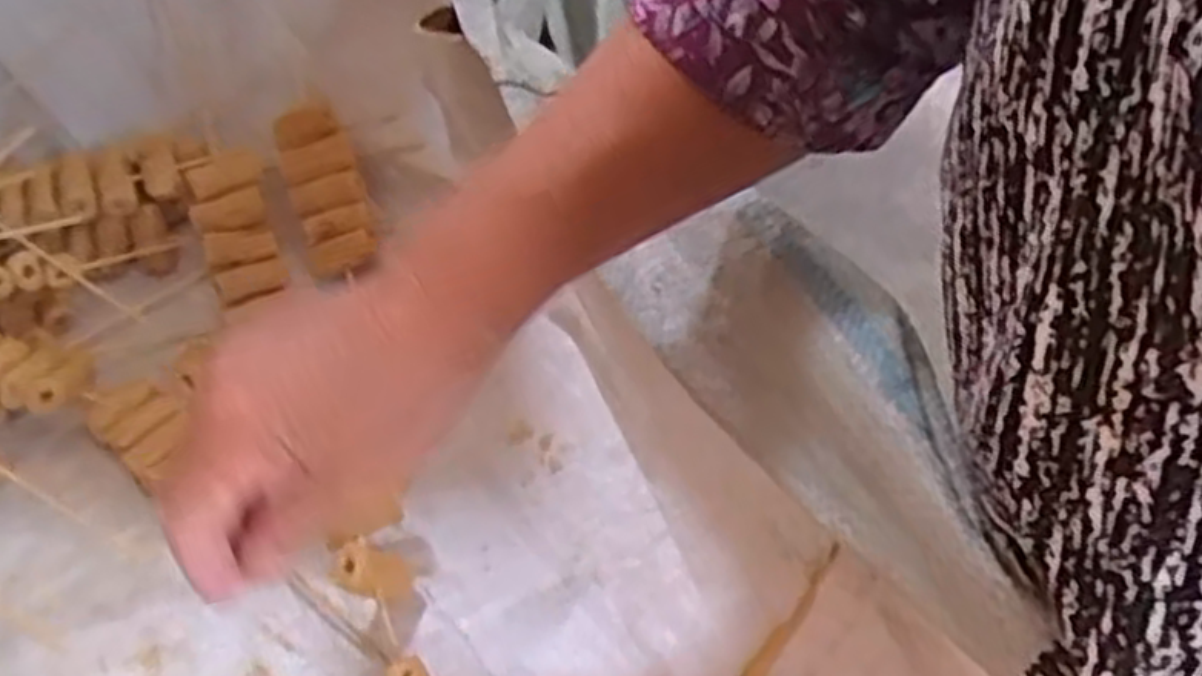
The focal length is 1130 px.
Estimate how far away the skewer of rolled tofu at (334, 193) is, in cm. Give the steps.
Edges: (300, 107), (354, 275)
Real span ~ 9.9 cm
Span in pixels = sqrt((354 - 300)**2 + (275 - 107)**2) = 176 px
Depth = focal length * real span / span in pixels = 1130 * 9.9 / 176 = 63.6 cm
